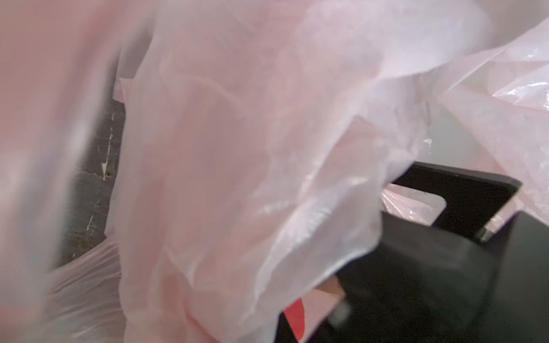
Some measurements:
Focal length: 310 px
I need to know: is the point at (x=44, y=227) nearer the camera than the point at (x=449, y=170) is? Answer yes or no. Yes
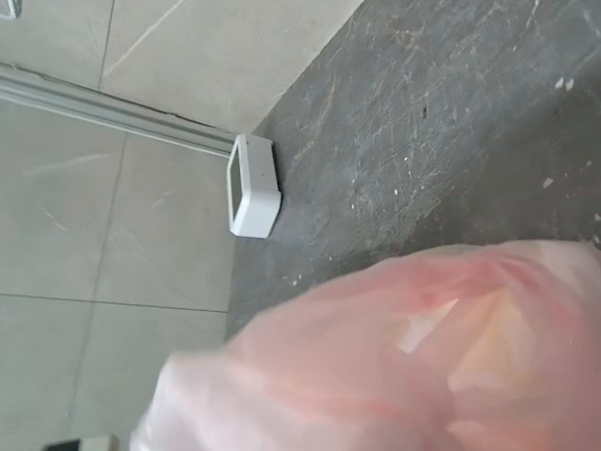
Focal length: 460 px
I need to know: is the point at (x=384, y=49) nearer the camera than the point at (x=46, y=356) is? Answer yes or no. Yes
